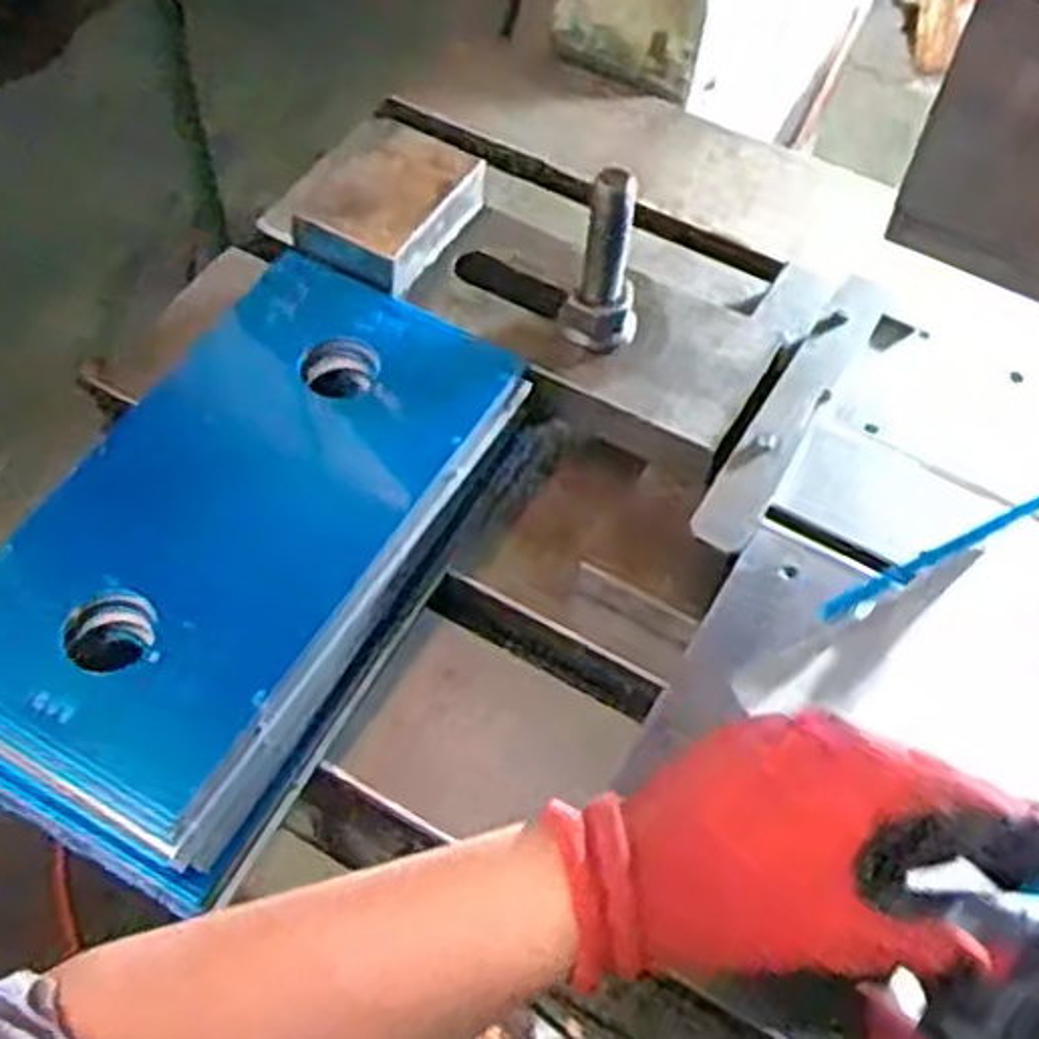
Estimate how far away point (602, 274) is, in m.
0.578
